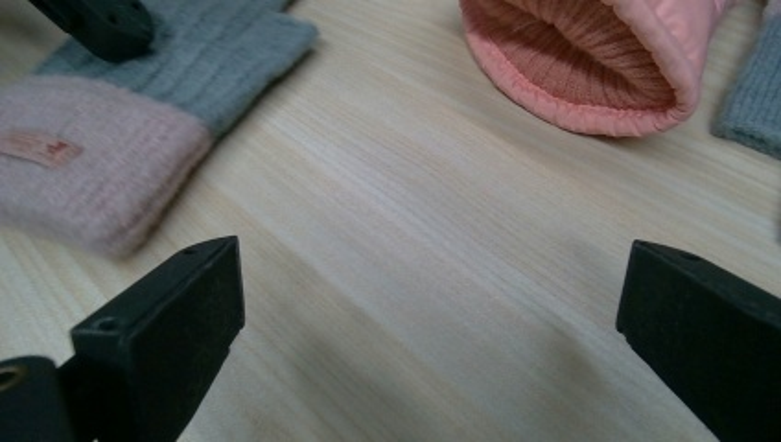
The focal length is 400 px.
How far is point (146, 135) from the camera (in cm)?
13.7
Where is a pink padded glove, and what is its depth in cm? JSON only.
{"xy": [590, 74], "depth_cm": 13.5}
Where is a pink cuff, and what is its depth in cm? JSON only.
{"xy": [102, 146], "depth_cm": 13.4}
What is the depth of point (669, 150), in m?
0.139
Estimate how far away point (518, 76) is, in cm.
15.1
